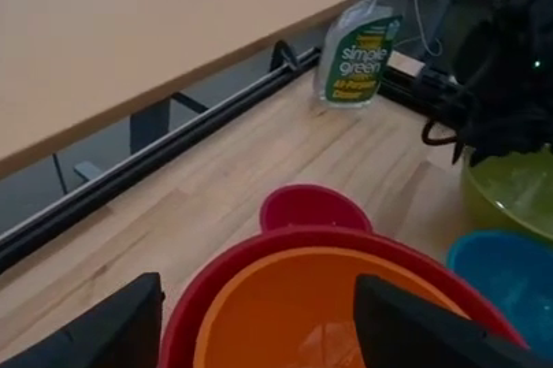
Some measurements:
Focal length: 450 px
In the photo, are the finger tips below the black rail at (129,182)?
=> Yes.
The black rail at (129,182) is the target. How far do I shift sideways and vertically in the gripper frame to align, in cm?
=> Move the gripper 12.8 cm left and 8.1 cm down.
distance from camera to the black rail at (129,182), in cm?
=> It's roughly 52.2 cm from the lens.
